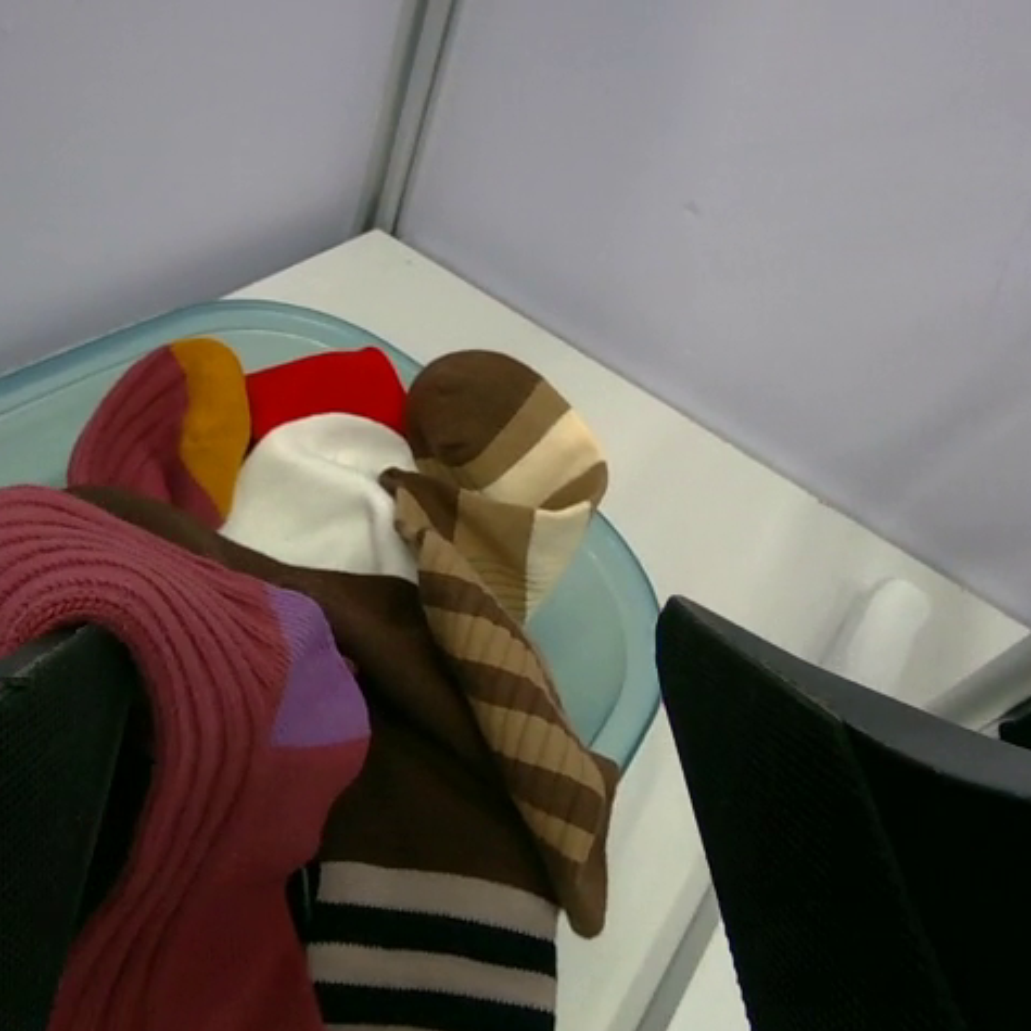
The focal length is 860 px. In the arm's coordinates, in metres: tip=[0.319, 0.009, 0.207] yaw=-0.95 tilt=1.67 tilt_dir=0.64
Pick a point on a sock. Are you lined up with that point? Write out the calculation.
Sock: pixel (335, 380)
Going straight down, the gripper lands at: (249, 981)
Error right in the image ≈ -0.003 m
Error up in the image ≈ 0.193 m
Image right, in the arm's axes = (cos(yaw), sin(yaw)) = (cos(-0.95), sin(-0.95)) = (0.582, -0.813)
Image up, in the arm's axes = (-sin(yaw), cos(yaw)) = (0.813, 0.582)
Move = error right × image right + error up × image up = -0.003 × (0.582, -0.813) + 0.193 × (0.813, 0.582) = (0.155, 0.115) m
Target = tip + move = (0.319, 0.009) + (0.155, 0.115) = (0.474, 0.124) m
Length of the move = √(0.155² + 0.115²) = 0.193 m
Lined up (within 0.02 m)? 0.193 ≥ 0.02, so no
